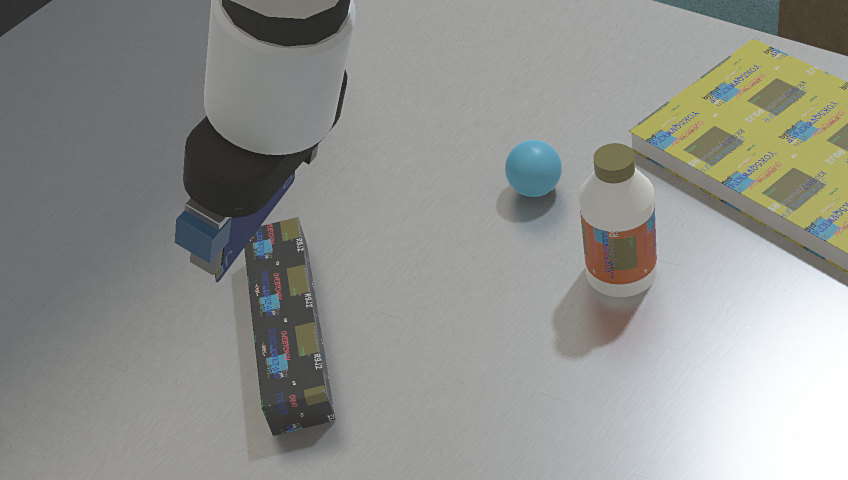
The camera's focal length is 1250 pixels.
What is the depth value of the ball at (533, 168), in millimetres? Format: JSON
Answer:
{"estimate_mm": 1048}
Work out how far the surface at (634, 75) is from the camera's viewpoint. (in millimetres) Format: JSON
Answer:
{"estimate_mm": 1177}
What's the camera's distance to the box at (287, 329), in millimetres? Format: JSON
Answer:
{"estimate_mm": 971}
If I'm looking through this camera, how far away is the bottle at (618, 224), in millimetres? Format: JSON
Answer:
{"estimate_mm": 930}
Which is nearer to the camera, would you say: the surface at (402, 301) or the surface at (79, 14)? Format: JSON
Answer:
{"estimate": "surface at (402, 301)"}
distance from camera to the surface at (568, 281), in millimetres? Format: JSON
Answer:
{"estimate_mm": 1008}
is the surface at (534, 155) further away than 2000 millimetres from cam
Format: JSON
Answer:
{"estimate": false}
What distance separates the surface at (623, 209) from the camera, in millimetres? Format: JSON
Answer:
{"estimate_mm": 925}
